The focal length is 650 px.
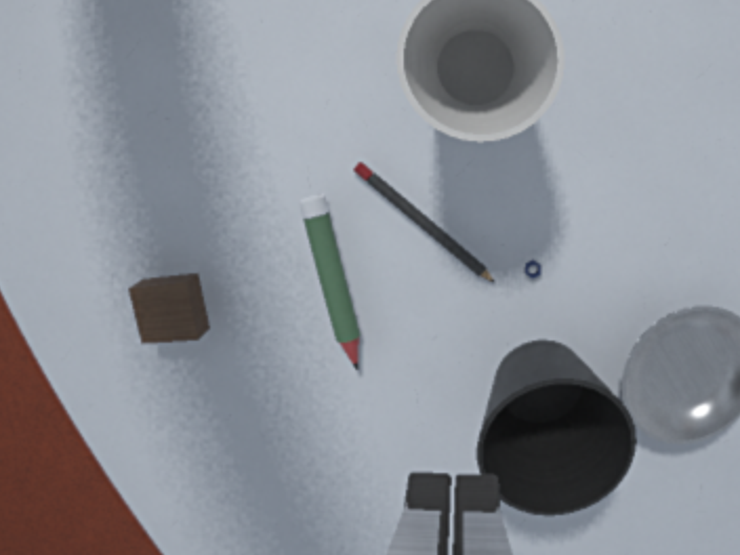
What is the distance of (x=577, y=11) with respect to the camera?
0.343 meters

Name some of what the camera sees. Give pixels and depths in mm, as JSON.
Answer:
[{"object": "pen", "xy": [421, 221], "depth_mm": 383}, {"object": "bowl", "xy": [692, 375], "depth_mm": 390}, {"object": "block", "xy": [169, 310], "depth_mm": 407}, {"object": "cup", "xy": [553, 432], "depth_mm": 401}, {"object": "marker", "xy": [331, 274], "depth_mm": 391}]

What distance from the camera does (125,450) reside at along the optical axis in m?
0.472

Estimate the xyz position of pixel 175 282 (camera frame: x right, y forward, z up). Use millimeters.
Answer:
(-124, 402, -3)

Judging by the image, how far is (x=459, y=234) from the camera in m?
0.390

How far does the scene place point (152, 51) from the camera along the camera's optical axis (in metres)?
0.383

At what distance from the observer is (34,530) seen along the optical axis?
4.471 ft

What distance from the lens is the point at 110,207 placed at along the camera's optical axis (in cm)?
41.7

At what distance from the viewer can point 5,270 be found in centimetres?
44.3

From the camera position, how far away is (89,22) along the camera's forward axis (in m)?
0.383
